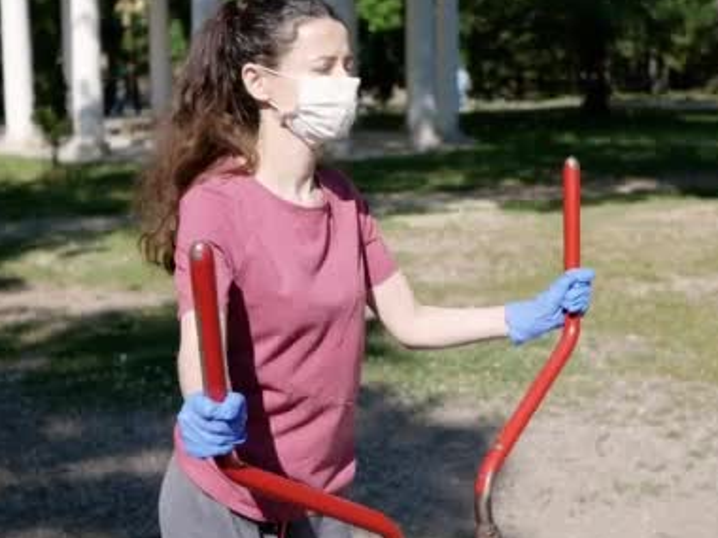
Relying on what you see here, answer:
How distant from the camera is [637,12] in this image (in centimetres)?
3117

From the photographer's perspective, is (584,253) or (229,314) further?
(584,253)

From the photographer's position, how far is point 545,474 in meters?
6.43

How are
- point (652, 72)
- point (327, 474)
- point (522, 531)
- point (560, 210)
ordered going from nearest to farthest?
point (327, 474)
point (522, 531)
point (560, 210)
point (652, 72)

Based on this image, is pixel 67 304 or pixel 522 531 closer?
pixel 522 531

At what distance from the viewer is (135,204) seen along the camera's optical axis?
3.17m

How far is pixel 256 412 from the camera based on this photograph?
2920mm

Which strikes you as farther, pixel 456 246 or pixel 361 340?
pixel 456 246

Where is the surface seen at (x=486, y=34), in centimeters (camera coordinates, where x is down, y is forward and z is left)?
(-555, 3571, -302)

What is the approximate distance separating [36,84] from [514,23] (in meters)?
11.8

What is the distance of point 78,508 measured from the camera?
19.9ft

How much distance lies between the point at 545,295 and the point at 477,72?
37953 mm

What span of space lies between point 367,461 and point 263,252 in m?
3.97

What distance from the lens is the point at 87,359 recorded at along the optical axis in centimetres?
884

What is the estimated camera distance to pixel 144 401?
777cm

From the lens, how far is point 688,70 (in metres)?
48.1

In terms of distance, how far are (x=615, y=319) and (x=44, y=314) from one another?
154 inches

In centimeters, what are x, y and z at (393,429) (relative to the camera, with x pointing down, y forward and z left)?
(77, 725, -17)

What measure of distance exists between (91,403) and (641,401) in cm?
281

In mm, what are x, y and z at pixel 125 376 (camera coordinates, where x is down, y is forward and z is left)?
(587, 8307, 1269)

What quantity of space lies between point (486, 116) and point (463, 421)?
29286 mm

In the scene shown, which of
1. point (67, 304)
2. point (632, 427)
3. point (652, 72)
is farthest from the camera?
point (652, 72)

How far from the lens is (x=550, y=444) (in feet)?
22.6
